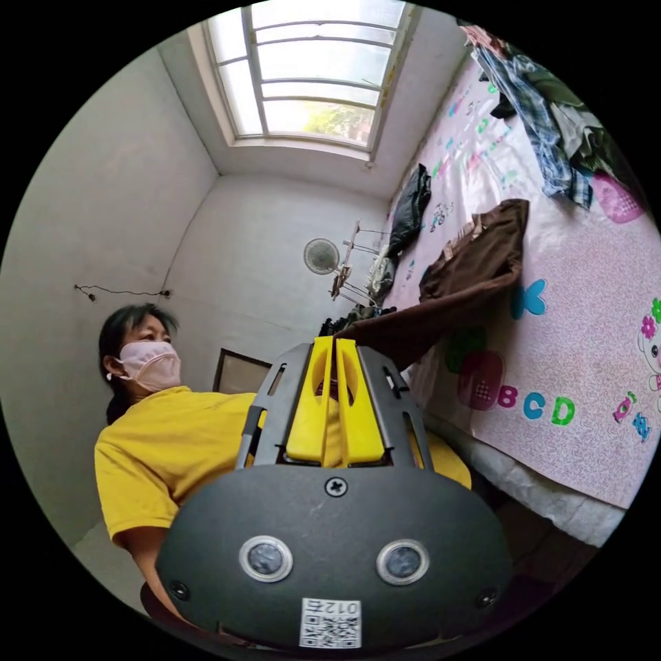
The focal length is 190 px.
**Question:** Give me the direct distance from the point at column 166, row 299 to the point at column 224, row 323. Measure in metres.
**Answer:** Approximately 1.06 metres

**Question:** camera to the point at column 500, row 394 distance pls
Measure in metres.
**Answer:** Approximately 0.30 metres

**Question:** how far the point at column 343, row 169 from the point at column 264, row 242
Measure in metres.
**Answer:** Approximately 1.42 metres

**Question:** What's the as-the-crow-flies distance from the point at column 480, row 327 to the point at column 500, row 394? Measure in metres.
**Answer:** Approximately 0.17 metres

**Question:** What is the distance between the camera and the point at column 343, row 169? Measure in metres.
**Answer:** Approximately 1.95 metres

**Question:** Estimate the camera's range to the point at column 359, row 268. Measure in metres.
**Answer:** Approximately 2.19 metres

